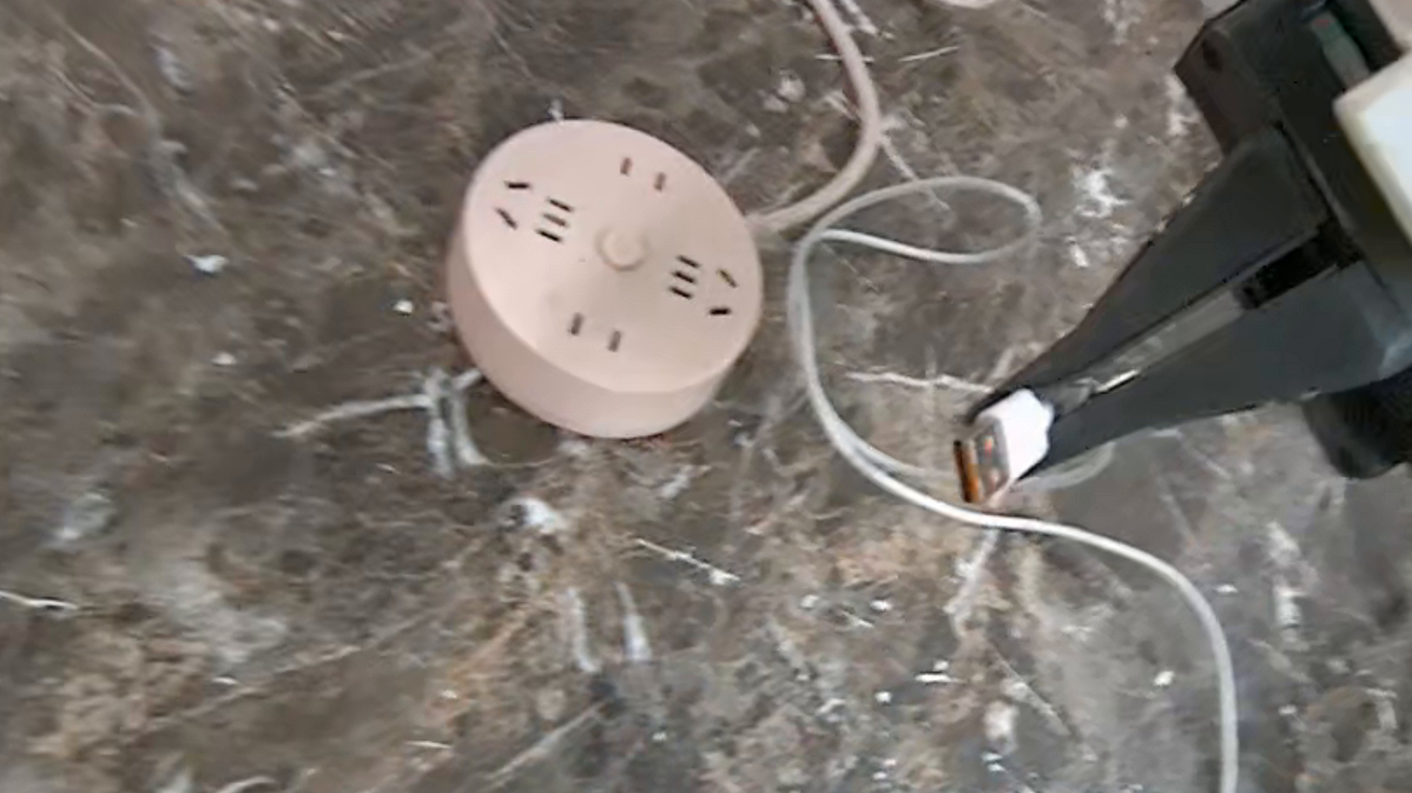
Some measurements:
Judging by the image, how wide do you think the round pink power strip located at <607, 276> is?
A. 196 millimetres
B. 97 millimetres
B
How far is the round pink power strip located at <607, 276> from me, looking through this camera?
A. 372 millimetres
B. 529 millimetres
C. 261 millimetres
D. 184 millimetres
A
